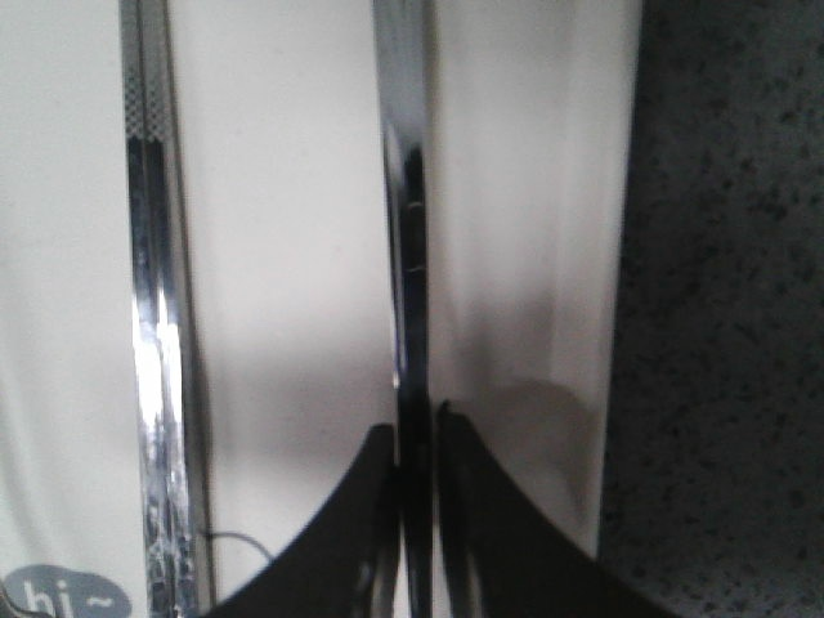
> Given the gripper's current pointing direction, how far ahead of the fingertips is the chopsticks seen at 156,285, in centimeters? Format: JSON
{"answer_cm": 2.3}
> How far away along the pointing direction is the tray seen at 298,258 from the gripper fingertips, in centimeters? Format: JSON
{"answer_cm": 2.2}
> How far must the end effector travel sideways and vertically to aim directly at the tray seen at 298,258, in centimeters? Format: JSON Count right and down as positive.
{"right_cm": -2.5, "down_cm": -3.4}
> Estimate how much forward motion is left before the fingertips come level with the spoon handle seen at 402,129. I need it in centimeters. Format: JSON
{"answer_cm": 2.2}
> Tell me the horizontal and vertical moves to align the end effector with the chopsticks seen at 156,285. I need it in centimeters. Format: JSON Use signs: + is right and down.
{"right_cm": -5.4, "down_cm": -2.7}
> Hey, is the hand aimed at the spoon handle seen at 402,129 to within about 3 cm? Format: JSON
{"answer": false}
